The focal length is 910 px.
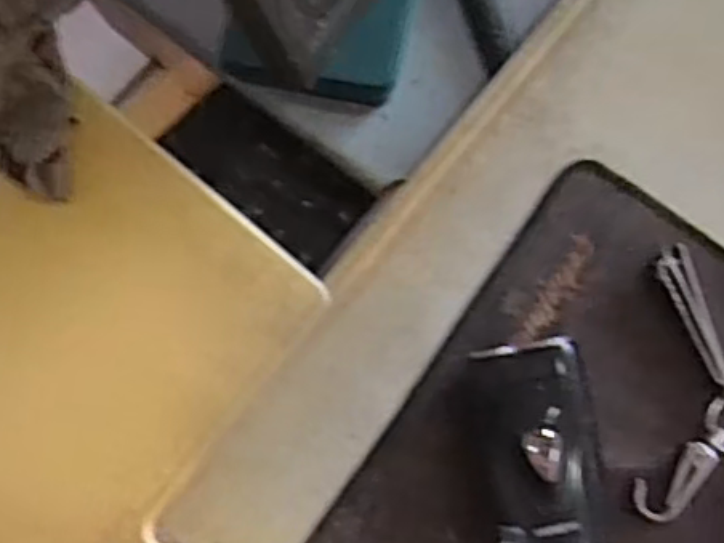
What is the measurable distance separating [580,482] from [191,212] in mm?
202

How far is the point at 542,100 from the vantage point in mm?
429

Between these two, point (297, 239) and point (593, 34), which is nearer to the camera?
point (593, 34)

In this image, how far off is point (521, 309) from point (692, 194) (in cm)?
10.4

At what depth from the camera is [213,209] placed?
0.40 m

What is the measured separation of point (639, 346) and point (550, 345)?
5.1 cm

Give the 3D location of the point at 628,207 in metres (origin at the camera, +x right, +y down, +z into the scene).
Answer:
(0.124, -0.030, 0.415)

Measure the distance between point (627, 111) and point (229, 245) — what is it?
198 mm

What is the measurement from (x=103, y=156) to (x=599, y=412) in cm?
24.4

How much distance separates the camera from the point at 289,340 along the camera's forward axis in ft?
1.32

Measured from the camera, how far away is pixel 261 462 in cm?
39.9

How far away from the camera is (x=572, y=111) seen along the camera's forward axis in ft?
1.41

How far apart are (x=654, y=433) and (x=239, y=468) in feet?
0.60

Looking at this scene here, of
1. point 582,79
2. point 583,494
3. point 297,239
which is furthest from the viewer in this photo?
point 297,239

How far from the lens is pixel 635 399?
15.78 inches

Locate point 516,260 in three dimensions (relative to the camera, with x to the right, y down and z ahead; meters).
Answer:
(0.072, -0.005, 0.414)

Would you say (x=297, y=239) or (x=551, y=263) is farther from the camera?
(x=297, y=239)

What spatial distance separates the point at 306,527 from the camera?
0.40 metres

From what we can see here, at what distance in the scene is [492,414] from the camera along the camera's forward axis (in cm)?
38.6

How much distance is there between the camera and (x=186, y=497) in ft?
1.31

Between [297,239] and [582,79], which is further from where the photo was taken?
[297,239]

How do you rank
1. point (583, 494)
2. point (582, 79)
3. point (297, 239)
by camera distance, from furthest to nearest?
point (297, 239)
point (582, 79)
point (583, 494)

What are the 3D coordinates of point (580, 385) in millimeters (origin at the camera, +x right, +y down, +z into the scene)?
(94, 49, 382)
